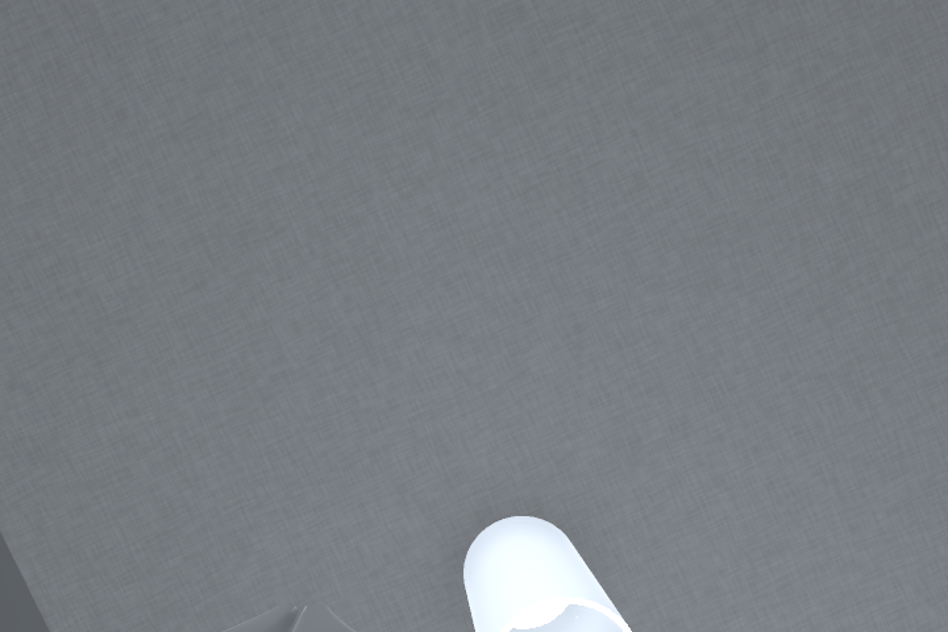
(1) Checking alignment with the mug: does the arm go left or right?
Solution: Going by the photo, right.
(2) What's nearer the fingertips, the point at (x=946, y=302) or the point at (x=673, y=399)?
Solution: I'd say the point at (x=673, y=399).
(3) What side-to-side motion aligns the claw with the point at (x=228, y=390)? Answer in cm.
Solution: It's 7.6 centimetres to the left.
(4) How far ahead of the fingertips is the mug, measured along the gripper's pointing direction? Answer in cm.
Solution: That'd be 16.3 centimetres.
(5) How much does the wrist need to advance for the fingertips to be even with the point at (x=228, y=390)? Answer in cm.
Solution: The point at (x=228, y=390): 24.5 centimetres.
